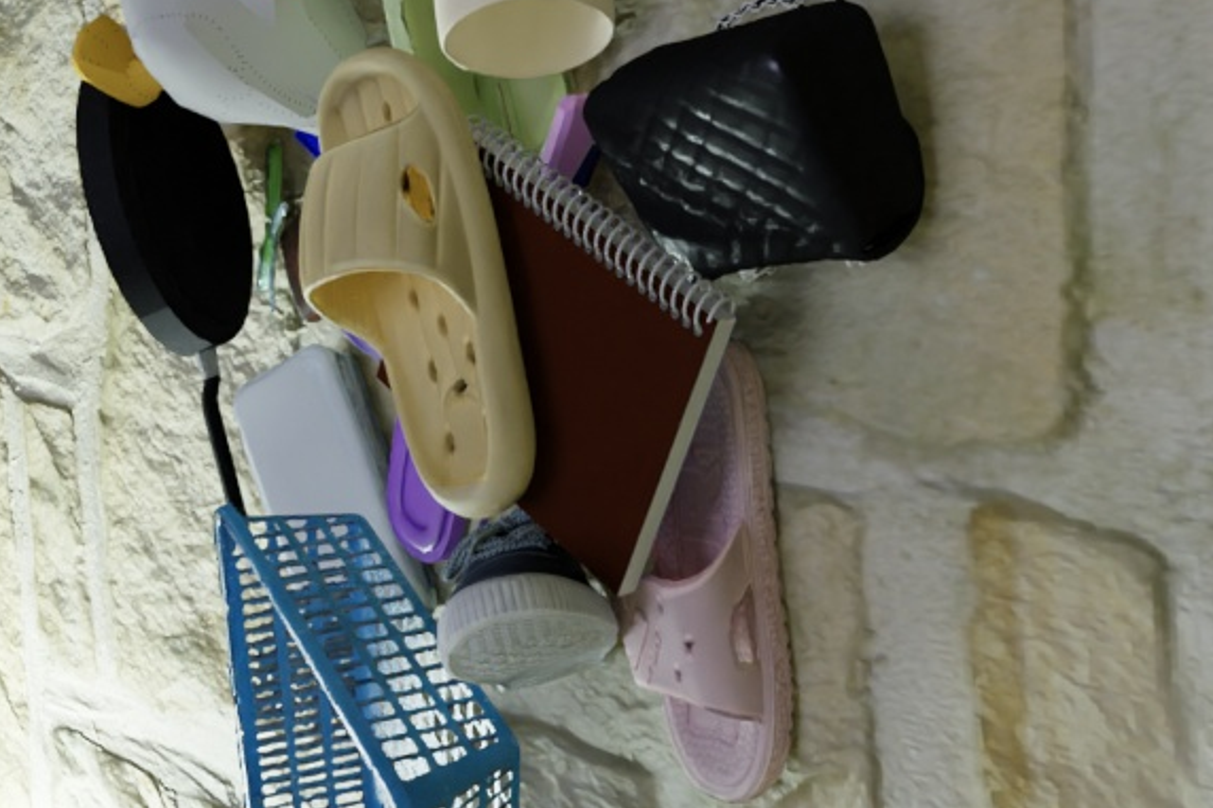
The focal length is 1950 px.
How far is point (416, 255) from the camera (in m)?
0.98
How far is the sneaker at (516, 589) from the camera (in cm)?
104.5
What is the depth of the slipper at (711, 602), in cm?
100.4
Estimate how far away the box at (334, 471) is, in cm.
131.1
